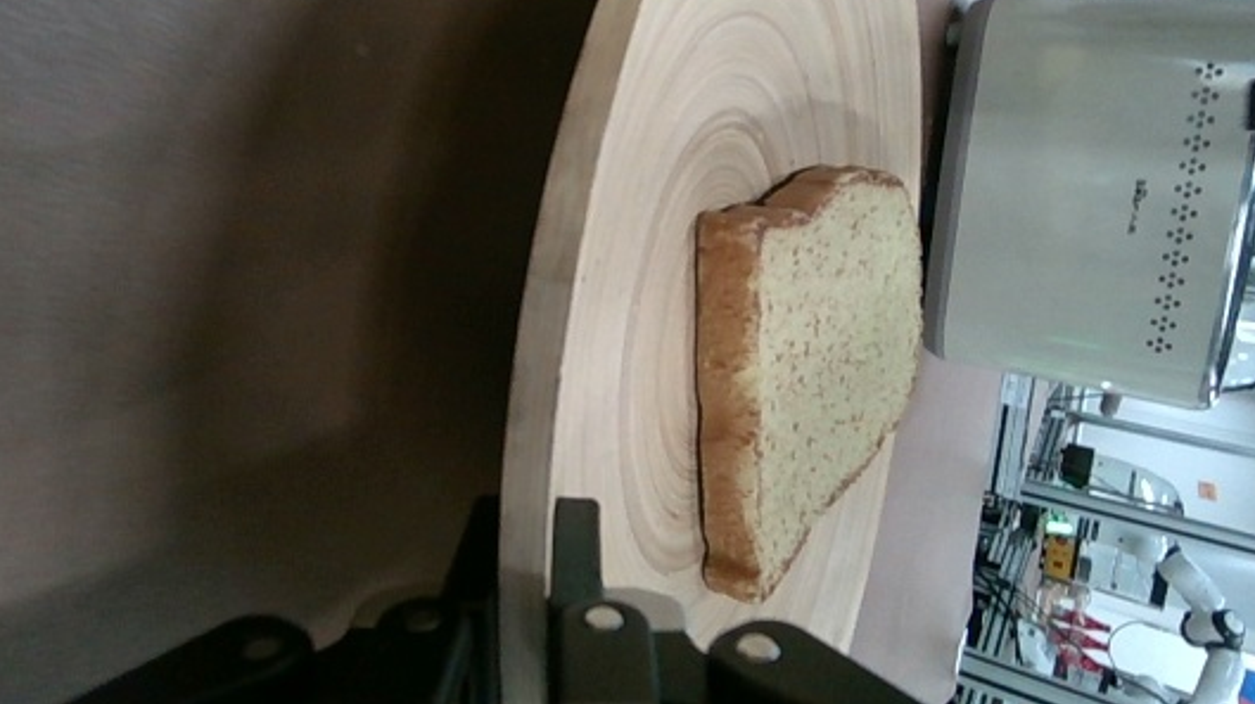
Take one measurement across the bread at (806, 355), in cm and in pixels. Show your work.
Actual size ≈ 11.1 cm
Edges: (806, 169), (806, 539)
Apparent size = 539 − 169 = 370 px
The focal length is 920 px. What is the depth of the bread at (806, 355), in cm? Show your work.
Distance from the camera = focal length × actual size / apparent size = 920 × 11.1 / 370 = 27.6 cm
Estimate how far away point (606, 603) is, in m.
0.122
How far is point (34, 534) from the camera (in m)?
0.120
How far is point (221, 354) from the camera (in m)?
0.142
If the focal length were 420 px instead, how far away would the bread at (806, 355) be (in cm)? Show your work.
Distance from the camera = focal length × actual size / apparent size = 420 × 11.1 / 370 = 12.6 cm
